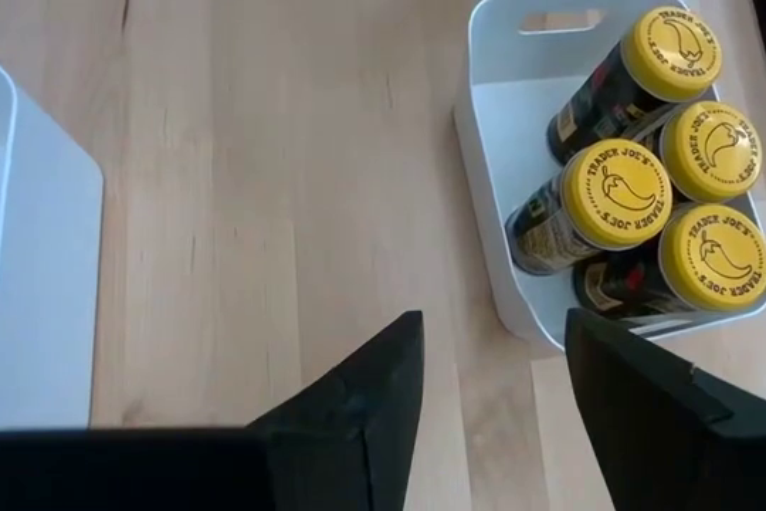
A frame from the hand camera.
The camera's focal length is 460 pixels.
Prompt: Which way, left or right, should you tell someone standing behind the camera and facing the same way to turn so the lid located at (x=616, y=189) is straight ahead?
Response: right

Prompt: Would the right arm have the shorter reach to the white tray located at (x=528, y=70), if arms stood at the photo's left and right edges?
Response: yes

